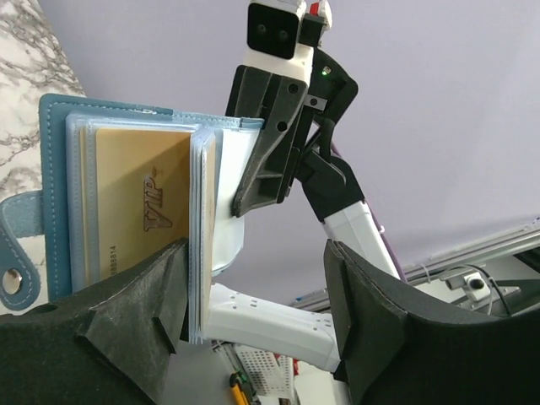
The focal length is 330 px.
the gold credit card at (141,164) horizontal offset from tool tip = Left by 5.2 cm
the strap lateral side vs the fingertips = Left
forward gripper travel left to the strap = 0.8 cm
